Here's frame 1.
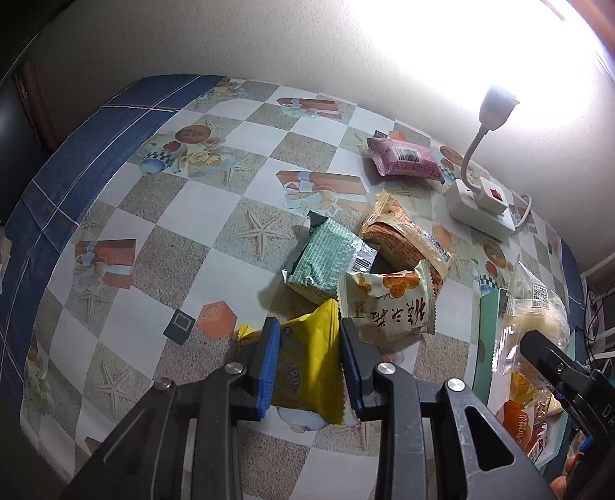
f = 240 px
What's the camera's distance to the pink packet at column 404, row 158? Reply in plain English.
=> The pink packet at column 404, row 158 is at a depth of 9.1 inches.
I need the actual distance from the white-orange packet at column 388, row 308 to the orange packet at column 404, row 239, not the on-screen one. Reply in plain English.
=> As the crow flies, the white-orange packet at column 388, row 308 to the orange packet at column 404, row 239 is 2.4 inches.
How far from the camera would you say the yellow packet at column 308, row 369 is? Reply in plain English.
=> In this image, the depth of the yellow packet at column 308, row 369 is roughly 3.8 inches.
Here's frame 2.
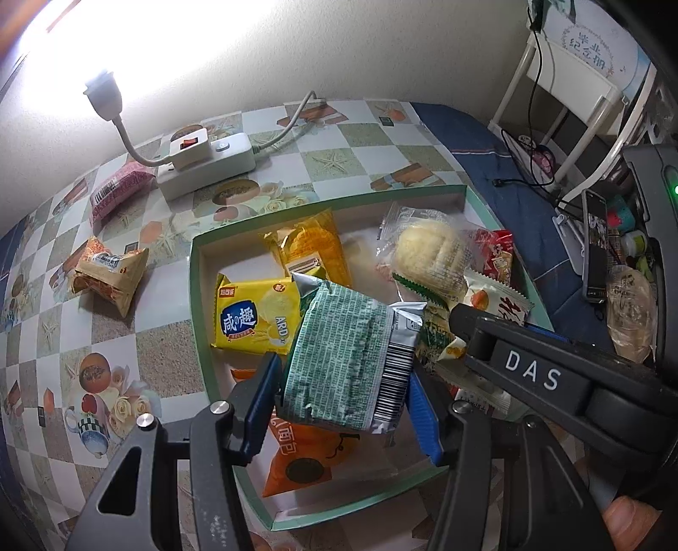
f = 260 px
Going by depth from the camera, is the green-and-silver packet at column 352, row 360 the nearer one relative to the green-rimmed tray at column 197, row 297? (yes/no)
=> yes
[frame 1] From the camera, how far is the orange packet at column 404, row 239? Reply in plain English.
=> The depth of the orange packet at column 404, row 239 is 7.1 inches.
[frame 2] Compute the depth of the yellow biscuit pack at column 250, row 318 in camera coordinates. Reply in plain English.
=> The z-distance from the camera to the yellow biscuit pack at column 250, row 318 is 6.3 inches.
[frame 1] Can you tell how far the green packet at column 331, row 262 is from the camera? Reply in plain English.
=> Seen from the camera, the green packet at column 331, row 262 lies at a depth of 6.8 inches.
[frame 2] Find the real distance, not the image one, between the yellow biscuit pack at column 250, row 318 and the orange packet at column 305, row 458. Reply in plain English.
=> The yellow biscuit pack at column 250, row 318 and the orange packet at column 305, row 458 are 3.7 inches apart.
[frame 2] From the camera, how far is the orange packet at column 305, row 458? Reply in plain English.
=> The orange packet at column 305, row 458 has a depth from the camera of 4.8 inches.
